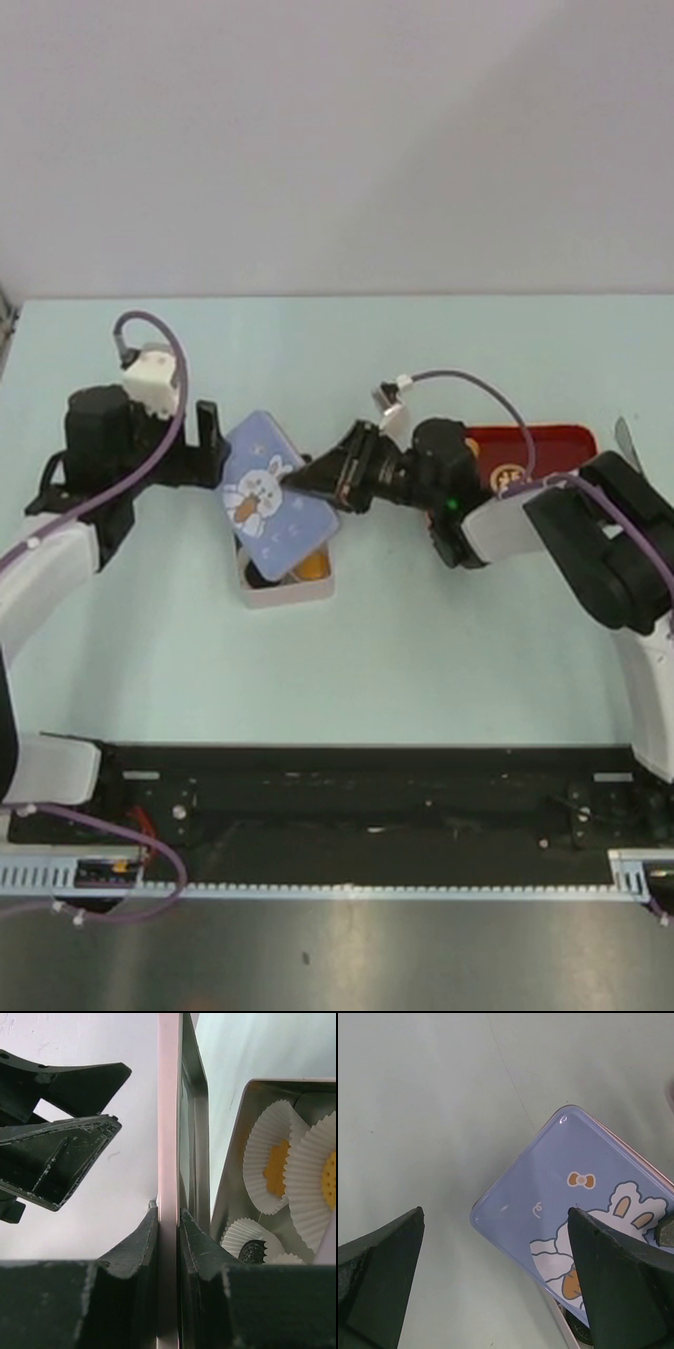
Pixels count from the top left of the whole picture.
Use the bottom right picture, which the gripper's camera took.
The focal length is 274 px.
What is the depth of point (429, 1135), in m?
0.299
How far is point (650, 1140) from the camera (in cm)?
32.6
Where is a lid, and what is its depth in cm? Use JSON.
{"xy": [579, 1153], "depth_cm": 18.7}
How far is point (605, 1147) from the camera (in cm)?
18.3
